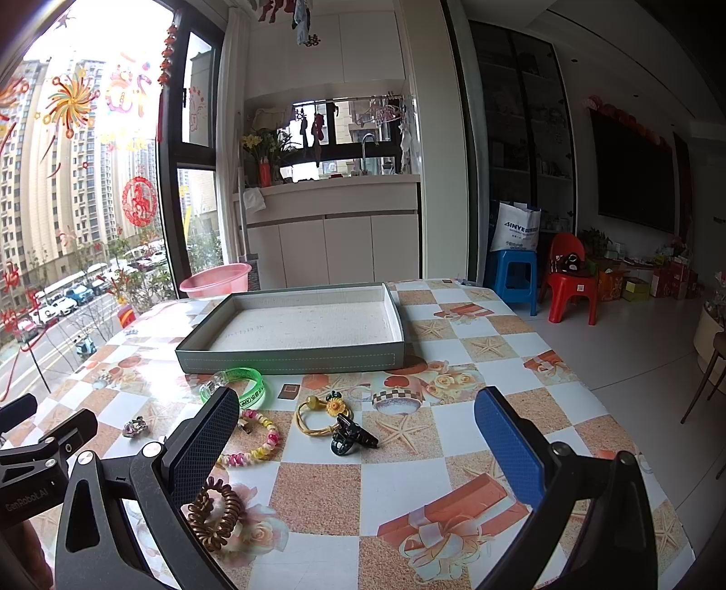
Query: Which has the larger distance to the camera, point (248, 422) or point (544, 211)?
Result: Point (544, 211).
Query: Point (390, 419) vs point (532, 117), which is nearer the lens?
Result: Point (390, 419).
Query: Depth to point (407, 147), please.
Result: 170 centimeters.
Query: Give me the direct distance from point (509, 259) to point (532, 117).
Result: 118 centimeters.
Query: Is point (492, 125) less than 60 centimeters from the camera? Write 1 for yes and 0 for no.
Result: 0
